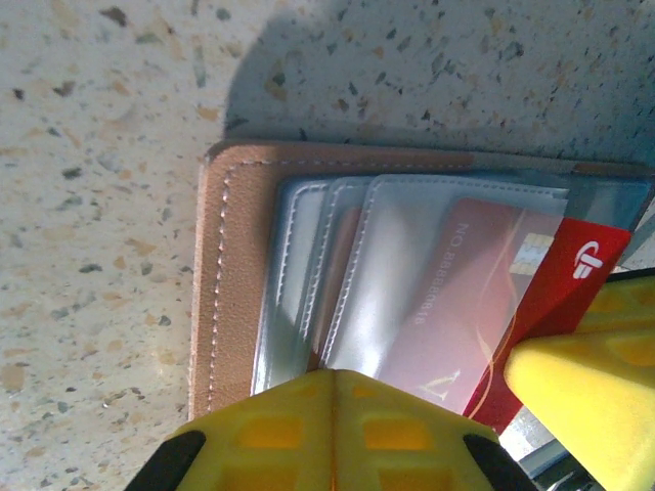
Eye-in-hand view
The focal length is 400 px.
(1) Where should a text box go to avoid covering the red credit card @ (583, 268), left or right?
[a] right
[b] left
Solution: b
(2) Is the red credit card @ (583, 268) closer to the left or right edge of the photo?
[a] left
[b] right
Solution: b
